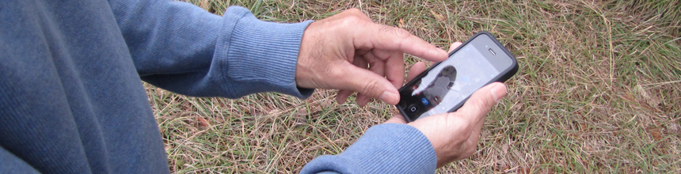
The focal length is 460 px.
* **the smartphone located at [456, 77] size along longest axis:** 4.5 inches
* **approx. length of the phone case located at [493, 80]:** 4.5 inches
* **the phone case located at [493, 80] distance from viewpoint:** 16.4 inches
